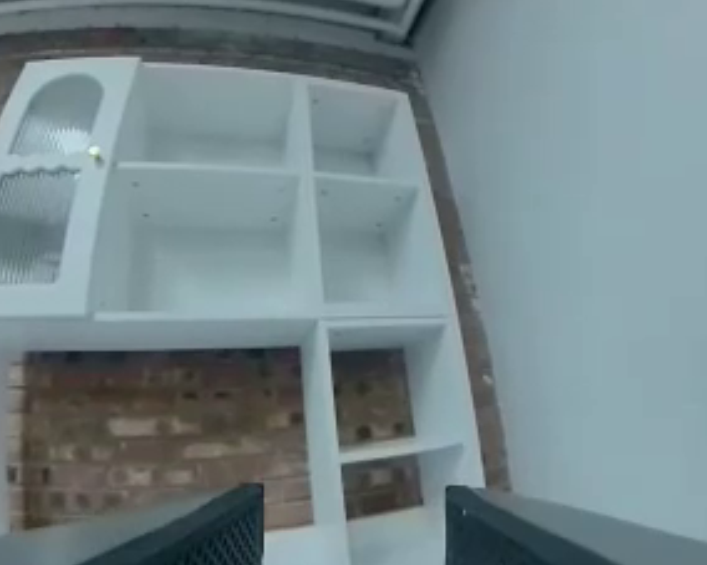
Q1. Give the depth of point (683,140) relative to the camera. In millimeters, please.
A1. I'd say 523 mm.

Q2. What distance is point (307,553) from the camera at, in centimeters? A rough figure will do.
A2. Somewhere near 69 cm.

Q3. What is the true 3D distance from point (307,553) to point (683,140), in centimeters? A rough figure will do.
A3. About 110 cm.

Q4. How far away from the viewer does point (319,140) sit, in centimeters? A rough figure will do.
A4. Its depth is about 107 cm.

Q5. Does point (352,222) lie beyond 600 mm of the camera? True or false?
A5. true

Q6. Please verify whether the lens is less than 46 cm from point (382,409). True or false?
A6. false

